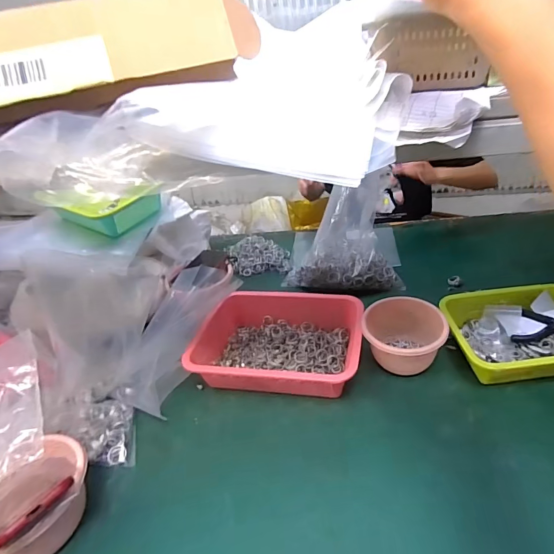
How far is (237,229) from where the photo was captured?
2018 millimetres

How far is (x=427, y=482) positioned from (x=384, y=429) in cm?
9.1

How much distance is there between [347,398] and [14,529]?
44.9 centimetres

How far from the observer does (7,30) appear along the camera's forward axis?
1.196ft

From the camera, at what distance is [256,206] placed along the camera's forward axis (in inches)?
80.39

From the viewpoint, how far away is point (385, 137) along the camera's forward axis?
321mm

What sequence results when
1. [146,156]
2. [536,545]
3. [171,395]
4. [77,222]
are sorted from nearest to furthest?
[146,156], [536,545], [171,395], [77,222]

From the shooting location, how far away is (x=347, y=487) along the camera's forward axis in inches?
21.95

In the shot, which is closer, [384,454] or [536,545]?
[536,545]

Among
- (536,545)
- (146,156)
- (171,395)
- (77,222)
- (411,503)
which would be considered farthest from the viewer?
(77,222)

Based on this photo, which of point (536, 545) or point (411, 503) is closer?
point (536, 545)

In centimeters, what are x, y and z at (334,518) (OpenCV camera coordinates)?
(8.2, 32.4, 53.8)

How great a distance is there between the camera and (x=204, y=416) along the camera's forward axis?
2.258 feet

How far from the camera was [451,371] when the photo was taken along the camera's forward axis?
0.673 meters

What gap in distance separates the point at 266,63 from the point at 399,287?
662 millimetres

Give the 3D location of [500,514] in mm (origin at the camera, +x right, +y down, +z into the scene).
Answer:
(285, 298, 480)

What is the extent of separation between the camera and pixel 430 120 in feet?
1.083

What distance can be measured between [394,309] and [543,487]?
13.80 inches

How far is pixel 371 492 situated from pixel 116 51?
24.07 inches

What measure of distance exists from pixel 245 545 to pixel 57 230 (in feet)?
2.510

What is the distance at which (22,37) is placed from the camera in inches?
14.61

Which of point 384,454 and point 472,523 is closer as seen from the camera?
point 472,523

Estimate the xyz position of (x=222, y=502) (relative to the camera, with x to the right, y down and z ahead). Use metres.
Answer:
(-0.069, 0.308, 0.565)
